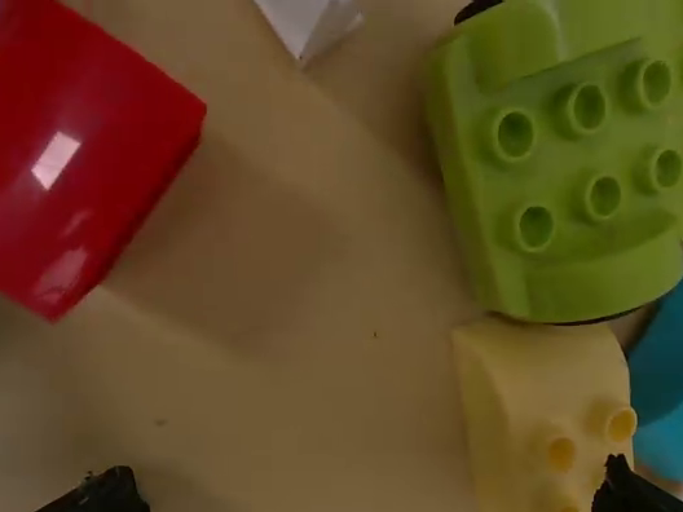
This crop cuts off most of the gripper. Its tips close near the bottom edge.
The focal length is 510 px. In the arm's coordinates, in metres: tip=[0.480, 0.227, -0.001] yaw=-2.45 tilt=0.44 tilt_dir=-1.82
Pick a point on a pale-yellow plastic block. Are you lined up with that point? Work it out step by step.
Pale-yellow plastic block: at (506, 407)
Where the gripper would land: (336, 456)
Offset right in the picture ≈ 0.029 m
Offset up in the picture ≈ 0.013 m
Picture right, in the arm's axes = (cos(yaw), sin(yaw)) = (cos(-2.45), sin(-2.45)) = (-0.770, -0.638)
Picture up, in the arm's axes = (-sin(yaw), cos(yaw)) = (0.638, -0.770)
Move = offset right × picture right + offset up × picture up = 0.029 × (-0.770, -0.638) + 0.013 × (0.638, -0.770) = (-0.014, -0.029) m
New position = tip + move = (0.480, 0.227) + (-0.014, -0.029) = (0.466, 0.198) m
Distance to move = √((-0.014)² + (-0.029)²) = 0.032 m
Lined up (within 0.02 m)? 0.032 ≥ 0.02, so no
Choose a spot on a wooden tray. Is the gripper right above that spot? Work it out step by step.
Wooden tray: at (289, 363)
Where the gripper would land: (336, 456)
Offset right in the picture ≈ -0.010 m
Offset up in the picture ≈ 0.023 m
Picture right, in the arm's axes = (cos(yaw), sin(yaw)) = (cos(-2.45), sin(-2.45)) = (-0.770, -0.638)
Picture up, in the arm's axes = (-sin(yaw), cos(yaw)) = (0.638, -0.770)
Move = offset right × picture right + offset up × picture up = -0.010 × (-0.770, -0.638) + 0.023 × (0.638, -0.770) = (0.022, -0.011) m
New position = tip + move = (0.480, 0.227) + (0.022, -0.011) = (0.502, 0.216) m
Distance to move = √(0.022² + (-0.011)²) = 0.025 m
Lined up (within 0.02 m)? 0.025 ≥ 0.02, so no
